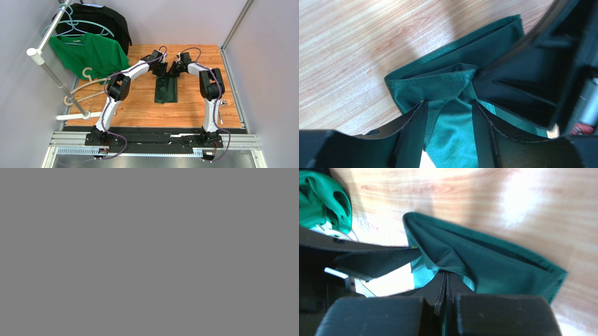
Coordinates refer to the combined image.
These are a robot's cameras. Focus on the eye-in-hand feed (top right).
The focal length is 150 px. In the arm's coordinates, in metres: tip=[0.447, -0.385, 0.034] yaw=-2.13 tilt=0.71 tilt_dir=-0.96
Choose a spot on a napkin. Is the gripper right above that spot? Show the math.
Napkin: pixel (449, 84)
Where the gripper would land: (448, 103)
Error right in the picture ≈ -0.002 m
Error up in the picture ≈ 0.022 m
Picture right, in the arm's axes = (cos(yaw), sin(yaw)) = (cos(-2.13), sin(-2.13)) = (-0.531, -0.848)
Picture up, in the arm's axes = (-sin(yaw), cos(yaw)) = (0.848, -0.531)
Move = error right × picture right + error up × picture up = -0.002 × (-0.531, -0.848) + 0.022 × (0.848, -0.531) = (0.020, -0.010) m
New position = tip + move = (0.447, -0.385) + (0.020, -0.010) = (0.467, -0.395) m
Distance to move = √(0.020² + (-0.010)²) = 0.022 m
Lined up (within 0.02 m)? 0.022 ≥ 0.02, so no
